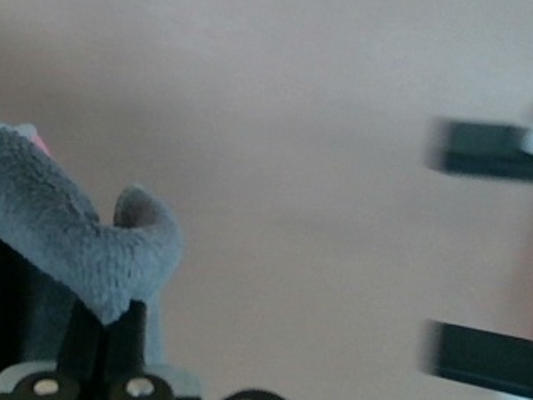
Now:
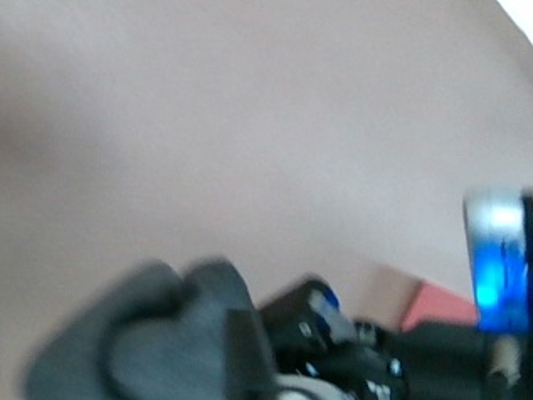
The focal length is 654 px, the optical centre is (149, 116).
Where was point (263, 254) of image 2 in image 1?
[422, 169]
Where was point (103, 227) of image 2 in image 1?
[251, 170]
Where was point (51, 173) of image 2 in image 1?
[188, 125]
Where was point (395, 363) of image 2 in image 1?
moved
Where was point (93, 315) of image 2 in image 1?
moved
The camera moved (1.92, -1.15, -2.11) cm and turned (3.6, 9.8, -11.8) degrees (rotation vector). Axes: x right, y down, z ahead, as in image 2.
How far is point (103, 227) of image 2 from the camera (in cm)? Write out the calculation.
In image 1: (251, 170)
Lens distortion: small
With the camera's turn undone = (251, 170) rotated by (-3.6, -9.8, 11.8) degrees = (122, 219)
Parallax in x = 122 − 103 = 19 px
Pixels from centre = 122 − 149 = -27 px
Depth = (focal length × move right − pixels from centre × move ahead) / parallax = (654 × 1.92 − (-27) × (-2.11)) / 19 = (1255.68 − 56.97) / 19 = 1198.71 / 19 = 63.1 cm
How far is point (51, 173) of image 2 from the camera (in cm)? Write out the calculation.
In image 1: (188, 125)
Lens distortion: small
With the camera's turn undone = (188, 125) rotated by (-3.6, -9.8, 11.8) degrees = (70, 162)
Parallax in x = 70 − 51 = 19 px
Pixels from centre = 70 − 149 = -79 px
Depth = (focal length × move right − pixels from centre × move ahead) / parallax = (654 × 1.92 − (-79) × (-2.11)) / 19 = (1255.68 − 166.69) / 19 = 1088.99 / 19 = 57.3 cm
